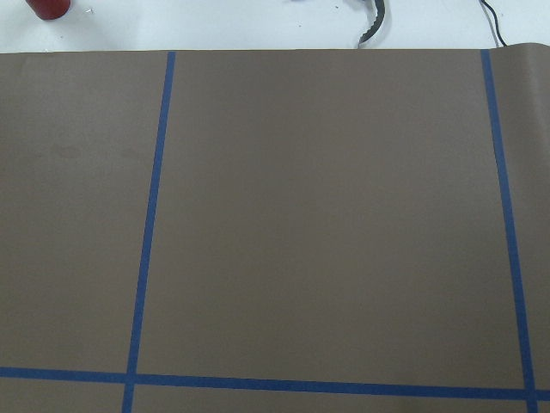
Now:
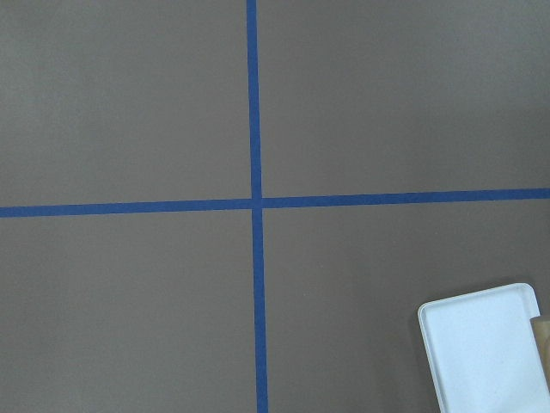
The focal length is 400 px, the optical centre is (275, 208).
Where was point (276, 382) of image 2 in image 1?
out of view
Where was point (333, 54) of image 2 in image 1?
[217, 241]
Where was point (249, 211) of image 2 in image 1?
[121, 385]
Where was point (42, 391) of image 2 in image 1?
out of view
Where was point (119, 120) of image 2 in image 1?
[24, 289]
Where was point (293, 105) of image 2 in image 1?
[176, 286]
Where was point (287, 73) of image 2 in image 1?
[175, 256]
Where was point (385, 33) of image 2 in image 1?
[265, 224]
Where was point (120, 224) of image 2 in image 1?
[7, 388]
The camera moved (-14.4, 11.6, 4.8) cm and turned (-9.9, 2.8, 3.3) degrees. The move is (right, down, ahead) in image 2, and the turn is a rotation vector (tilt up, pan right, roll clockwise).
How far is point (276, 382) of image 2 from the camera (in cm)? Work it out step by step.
Match in image 1: out of view, so can't triangulate
Estimated depth ≈ 36.2 cm
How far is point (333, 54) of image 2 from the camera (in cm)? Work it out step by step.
Match in image 1: (217, 241)
Lens distortion: small
With the camera's turn undone = (217, 241) rotated by (9.9, -2.8, -3.3) degrees = (197, 176)
Parallax in x = 197 − 333 = -136 px
Pixels from centre = 197 − 275 = -78 px
Depth = (focal length × move right − pixels from centre × move ahead) ÷ parallax = (400 × (-14.4) − (-78) × 4.8) ÷ (-136) = (-5760 − (-374.4)) ÷ (-136) = -5385.6 ÷ (-136) = 39.6 cm
